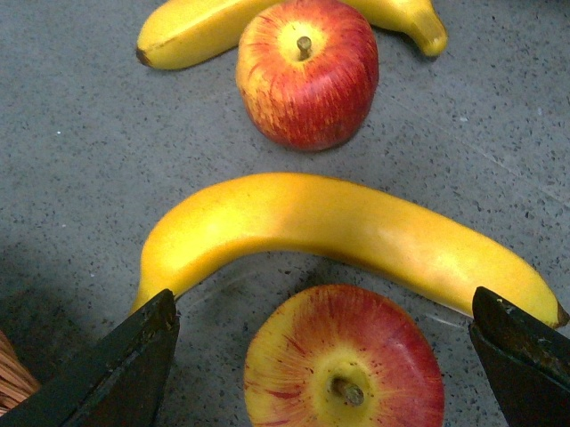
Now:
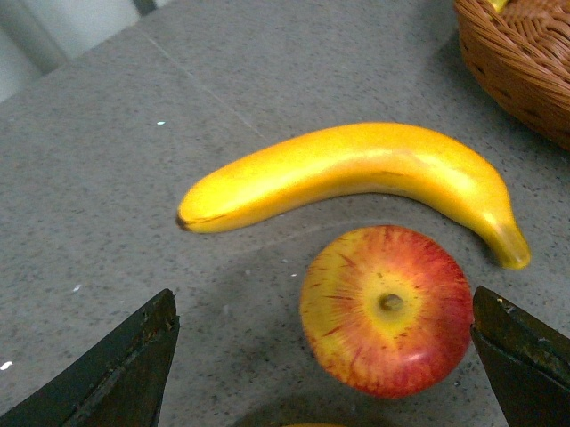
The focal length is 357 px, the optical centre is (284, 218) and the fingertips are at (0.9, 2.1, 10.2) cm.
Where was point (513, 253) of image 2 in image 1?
[430, 34]
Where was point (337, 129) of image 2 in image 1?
out of view
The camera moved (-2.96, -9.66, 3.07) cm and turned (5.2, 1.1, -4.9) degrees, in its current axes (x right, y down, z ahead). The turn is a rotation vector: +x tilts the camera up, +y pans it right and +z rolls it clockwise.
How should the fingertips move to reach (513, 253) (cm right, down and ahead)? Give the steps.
Match in image 1: (430, 34)
Lens distortion: small
Corrected for the turn = (430, 34) rotated by (-5.2, -1.1, 4.9) degrees = (430, 86)
Parallax in y = 86 - 253 = -167 px
Pixels from centre = 86 - 218 = -132 px
Depth = (focal length · move down - pixels from centre · move ahead) / parallax = (357 · (-9.66) - (-132) · 3.07) / (-167) = (-3448.62 - (-405.24)) / (-167) = -3043.38 / (-167) = 18.2 cm
Right of the camera = (x - centre x) · depth / focal length = (513 - 284) · 18.2 / 357 = 11.7 cm
Down from the camera = (y - centre y) · depth / focal length = (253 - 218) · 18.2 / 357 = 1.8 cm
From the fingertips = (right, down, depth) - fingertips = (11.7, 1.8, 18.2) - (0.9, 2.1, 10.2) = (10.8, -0.3, 8.0) cm
Is that point where the fingertips would close? no
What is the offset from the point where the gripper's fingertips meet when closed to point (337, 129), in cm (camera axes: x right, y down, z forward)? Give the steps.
Match in image 1: out of view, so can't triangulate
Depth ≈ 20.4 cm
Right of the camera = (x - centre x) · depth / focal length = (337 - 284) · 20.4 / 357 = 3.0 cm
Down from the camera = (y - centre y) · depth / focal length = (129 - 218) · 20.4 / 357 = -5.1 cm
From the fingertips = (right, down, depth) - fingertips = (3.0, -5.1, 20.4) - (0.9, 2.1, 10.2) = (2.1, -7.2, 10.2) cm
Is that point where the fingertips would close? no
